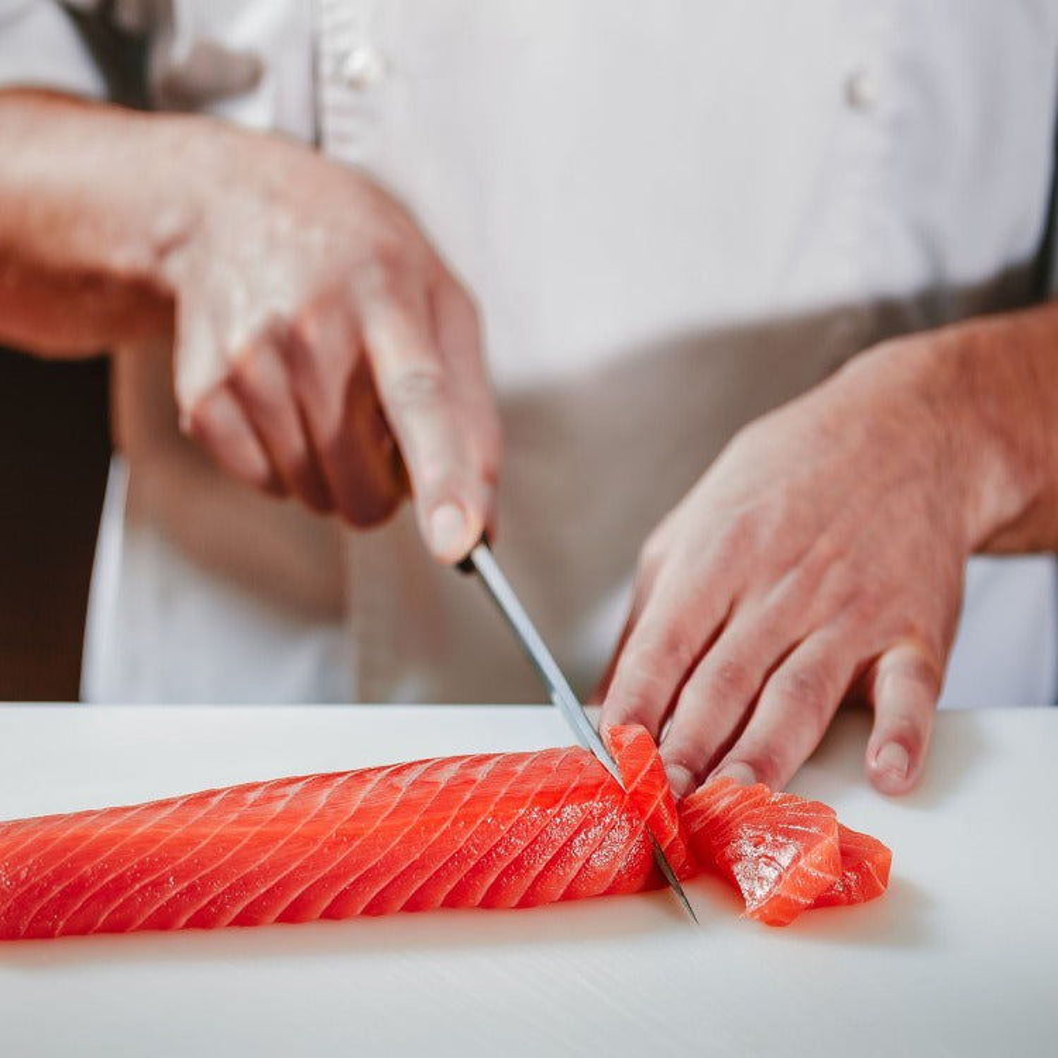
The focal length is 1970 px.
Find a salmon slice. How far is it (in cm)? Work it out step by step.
Pixel: (765, 845)
Opposite edges: (690, 796), (831, 888)
Apparent span = √((831 − 690)² + (888 − 796)²) = 168 px
Physical span ≈ 5.2 cm
Depth = focal length × physical span ÷ apparent span = 1970 × 5.2 ÷ 168 = 61.0 cm
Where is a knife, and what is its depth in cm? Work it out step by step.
Pixel: (556, 682)
Opposite edges: (474, 546), (697, 919)
Apparent span = √((697 − 474)² + (919 − 546)²) = 435 px
Physical span ≈ 15.3 cm
Depth = focal length × physical span ÷ apparent span = 1970 × 15.3 ÷ 435 = 69.3 cm
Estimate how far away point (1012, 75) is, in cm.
89.5
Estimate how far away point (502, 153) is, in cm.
87.8
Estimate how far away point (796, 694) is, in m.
0.697
